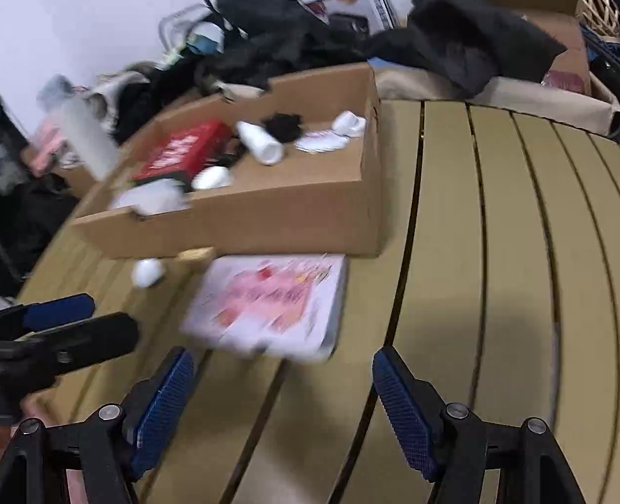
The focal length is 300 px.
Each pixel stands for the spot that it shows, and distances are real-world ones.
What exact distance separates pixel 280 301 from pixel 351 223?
0.065m

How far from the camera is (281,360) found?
18.4 cm

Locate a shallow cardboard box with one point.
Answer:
(288, 226)

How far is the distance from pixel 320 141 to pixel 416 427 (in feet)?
0.984

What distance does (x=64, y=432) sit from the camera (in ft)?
0.173

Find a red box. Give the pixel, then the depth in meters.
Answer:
[185, 152], 0.333 meters

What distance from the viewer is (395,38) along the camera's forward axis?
0.508 metres

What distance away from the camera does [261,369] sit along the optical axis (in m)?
0.183

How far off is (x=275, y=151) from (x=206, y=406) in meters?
0.247

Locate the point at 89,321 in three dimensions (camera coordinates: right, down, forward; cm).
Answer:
(-9.2, 2.8, 10.0)

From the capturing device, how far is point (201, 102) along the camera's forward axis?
1.150 feet

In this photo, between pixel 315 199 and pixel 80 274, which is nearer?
pixel 315 199

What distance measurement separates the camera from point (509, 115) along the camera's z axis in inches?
11.28

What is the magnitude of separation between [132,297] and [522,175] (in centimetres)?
39.0

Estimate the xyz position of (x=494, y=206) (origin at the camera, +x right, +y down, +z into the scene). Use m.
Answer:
(0.152, -0.039, 0.215)

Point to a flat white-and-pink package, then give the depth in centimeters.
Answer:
(273, 300), 18.8 centimeters

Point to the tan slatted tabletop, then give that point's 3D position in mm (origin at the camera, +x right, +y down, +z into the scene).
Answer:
[510, 281], at (138, 17, 174)

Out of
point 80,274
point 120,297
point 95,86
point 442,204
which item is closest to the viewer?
point 442,204

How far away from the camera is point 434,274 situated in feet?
0.638

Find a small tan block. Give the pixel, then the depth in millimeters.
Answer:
[195, 255], 235 millimeters

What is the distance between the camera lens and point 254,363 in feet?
0.613

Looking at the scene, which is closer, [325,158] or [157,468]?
[157,468]
